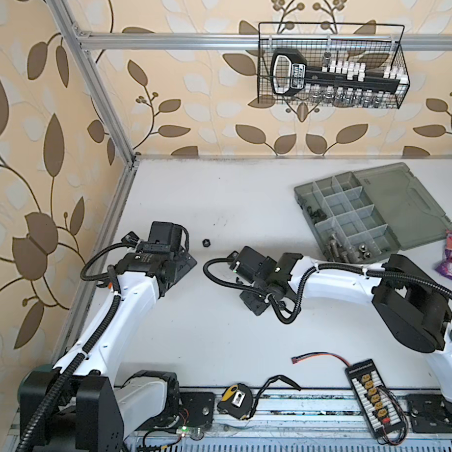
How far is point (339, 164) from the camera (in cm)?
121.6
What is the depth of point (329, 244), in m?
0.99
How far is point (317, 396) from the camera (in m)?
0.79
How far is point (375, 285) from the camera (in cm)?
53.6
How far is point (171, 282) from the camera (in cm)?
62.7
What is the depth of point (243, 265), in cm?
71.9
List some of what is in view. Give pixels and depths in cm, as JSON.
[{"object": "black charger board", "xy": [368, 384], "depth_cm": 77.1}, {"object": "yellow black tape measure", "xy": [237, 395], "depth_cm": 74.9}, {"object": "red black cable", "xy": [299, 357], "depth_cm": 82.6}]
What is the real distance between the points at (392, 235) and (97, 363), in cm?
77.9
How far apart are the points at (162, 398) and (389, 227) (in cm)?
68.3
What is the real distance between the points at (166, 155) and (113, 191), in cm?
21.2
